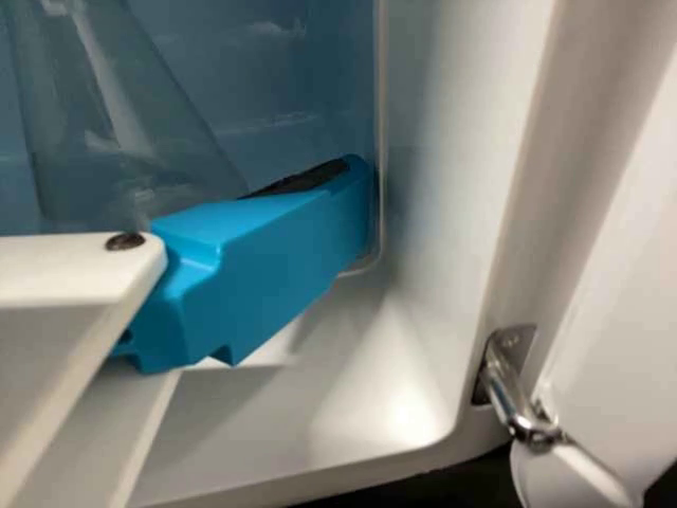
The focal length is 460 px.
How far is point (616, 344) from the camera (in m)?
0.09
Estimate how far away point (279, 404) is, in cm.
15.1
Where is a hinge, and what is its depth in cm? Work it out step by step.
Pixel: (525, 418)
Edge pixels: (495, 330), (525, 443)
Size in the image = √((525 - 495)² + (443 - 330)²) = 117 px
Actual size ≈ 2.9 cm
Depth = focal length × actual size / size in the image = 460 × 2.9 / 117 = 11.4 cm
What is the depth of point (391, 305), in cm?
17.2
